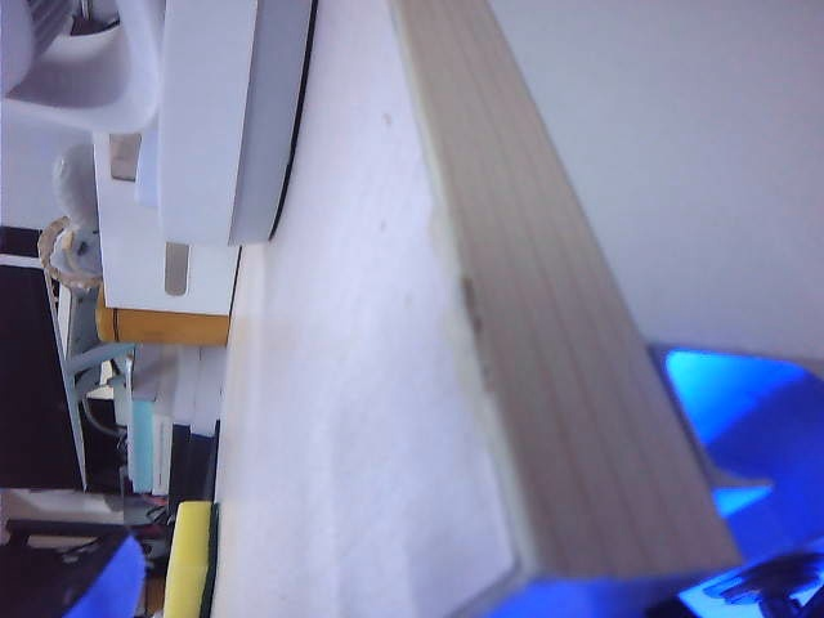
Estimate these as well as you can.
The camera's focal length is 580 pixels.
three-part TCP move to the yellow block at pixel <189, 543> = left: 169 millimetres / down: 303 millimetres / forward: 220 millimetres
